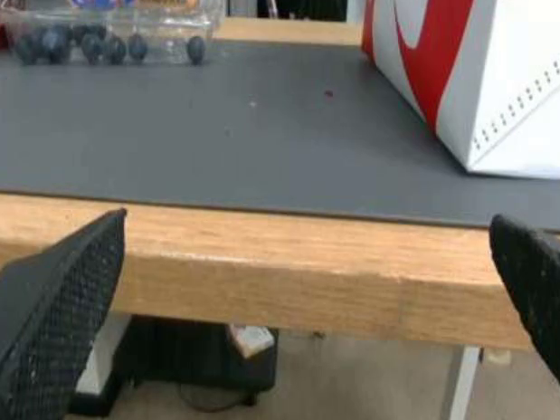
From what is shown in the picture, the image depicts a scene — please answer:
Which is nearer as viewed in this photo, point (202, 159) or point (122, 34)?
point (202, 159)

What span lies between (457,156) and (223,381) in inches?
40.07

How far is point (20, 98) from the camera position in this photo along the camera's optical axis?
308mm

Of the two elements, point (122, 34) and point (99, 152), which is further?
point (122, 34)

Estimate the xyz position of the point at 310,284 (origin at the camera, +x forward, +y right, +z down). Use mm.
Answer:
(145, 10, 18)

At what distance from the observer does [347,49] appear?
530 mm

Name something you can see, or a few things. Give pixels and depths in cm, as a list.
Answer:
- table (268, 257): 14.7 cm

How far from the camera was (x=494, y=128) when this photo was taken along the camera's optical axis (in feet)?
0.663

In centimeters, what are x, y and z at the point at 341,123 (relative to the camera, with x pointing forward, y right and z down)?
(27.8, 3.8, -4.1)

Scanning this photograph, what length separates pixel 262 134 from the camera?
0.841 feet

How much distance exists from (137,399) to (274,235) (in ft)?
3.685

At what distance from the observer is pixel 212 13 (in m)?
0.423

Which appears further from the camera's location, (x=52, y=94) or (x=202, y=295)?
(x=52, y=94)

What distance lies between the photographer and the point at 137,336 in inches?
48.43

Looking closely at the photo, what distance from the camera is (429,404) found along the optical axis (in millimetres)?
1199

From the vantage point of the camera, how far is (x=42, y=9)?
39.1cm

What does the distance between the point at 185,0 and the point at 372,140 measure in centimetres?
24.2

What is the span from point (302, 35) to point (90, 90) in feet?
1.145
